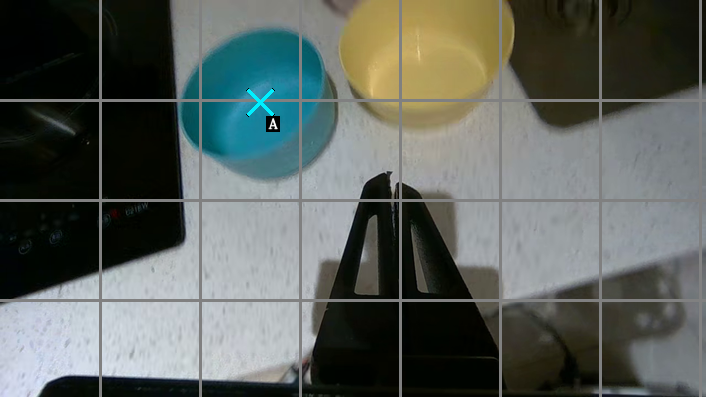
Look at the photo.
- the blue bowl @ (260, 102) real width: 12.4 cm
